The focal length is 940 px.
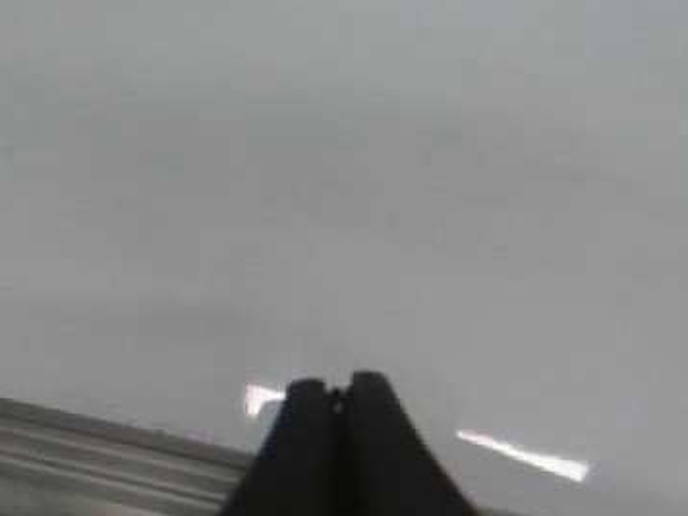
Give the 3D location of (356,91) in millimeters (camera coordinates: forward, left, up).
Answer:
(201, -3, 36)

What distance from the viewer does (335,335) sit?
8.47 inches

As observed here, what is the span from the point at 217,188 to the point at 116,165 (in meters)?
0.023

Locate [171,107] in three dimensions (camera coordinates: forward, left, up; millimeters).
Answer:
(205, 38, 33)

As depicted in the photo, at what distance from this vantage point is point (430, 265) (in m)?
0.208

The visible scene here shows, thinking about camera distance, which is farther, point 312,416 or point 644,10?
point 644,10

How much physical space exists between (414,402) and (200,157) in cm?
7.4

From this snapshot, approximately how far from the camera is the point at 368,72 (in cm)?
20.0

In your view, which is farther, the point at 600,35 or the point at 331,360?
the point at 331,360

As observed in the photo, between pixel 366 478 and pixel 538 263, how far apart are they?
0.401 ft

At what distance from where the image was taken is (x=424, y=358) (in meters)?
0.215

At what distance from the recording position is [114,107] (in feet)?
0.675

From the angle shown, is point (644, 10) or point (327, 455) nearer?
point (327, 455)

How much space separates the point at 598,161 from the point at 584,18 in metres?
0.030

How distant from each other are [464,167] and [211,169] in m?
0.055

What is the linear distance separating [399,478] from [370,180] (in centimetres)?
12.0

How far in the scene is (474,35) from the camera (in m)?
0.197

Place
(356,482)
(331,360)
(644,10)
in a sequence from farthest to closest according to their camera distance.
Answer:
(331,360) > (644,10) > (356,482)

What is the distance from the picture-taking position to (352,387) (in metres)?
0.110

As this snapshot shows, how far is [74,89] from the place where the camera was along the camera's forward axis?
8.10 inches

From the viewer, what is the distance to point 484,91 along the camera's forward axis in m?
0.199

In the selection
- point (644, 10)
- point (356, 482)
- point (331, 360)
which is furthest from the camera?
point (331, 360)

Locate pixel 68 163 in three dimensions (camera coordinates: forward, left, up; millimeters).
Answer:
(209, 61, 21)
